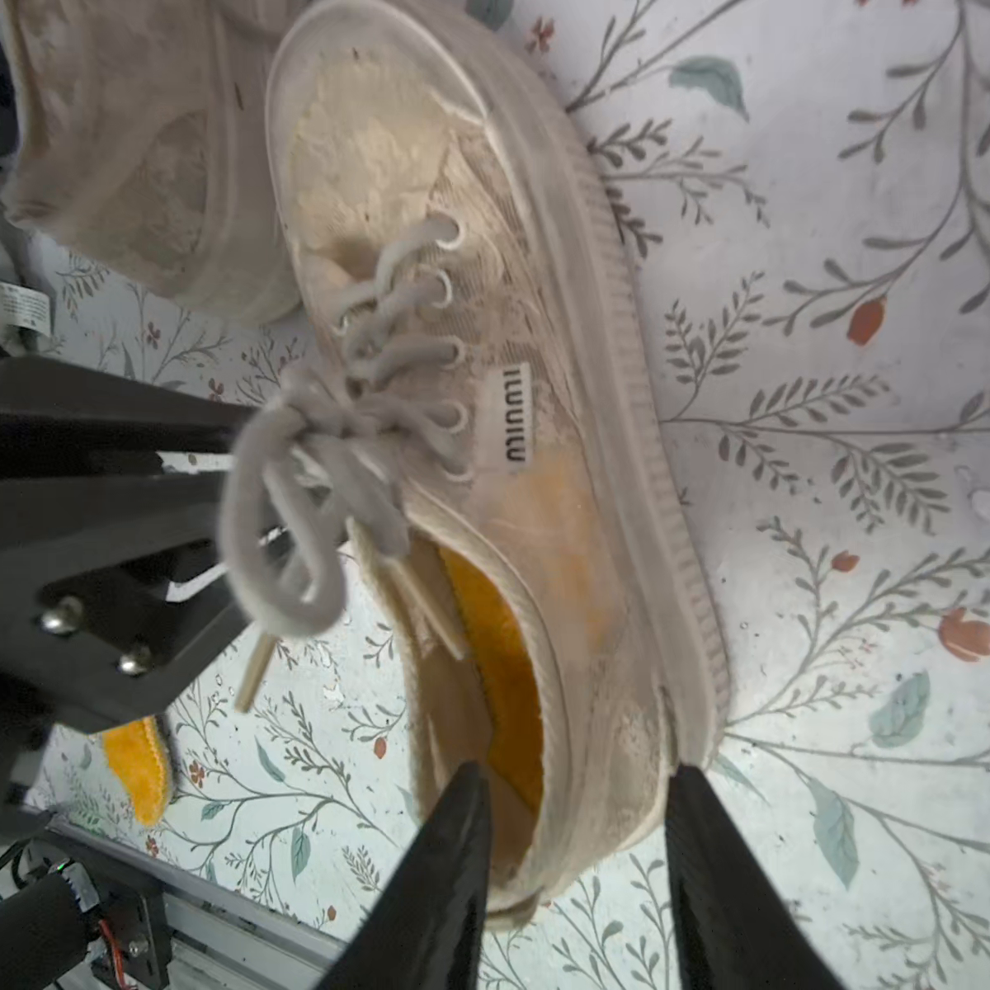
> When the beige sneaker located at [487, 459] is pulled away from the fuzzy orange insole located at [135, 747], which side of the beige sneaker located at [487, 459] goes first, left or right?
right
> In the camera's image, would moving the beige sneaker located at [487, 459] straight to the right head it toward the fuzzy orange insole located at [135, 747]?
no
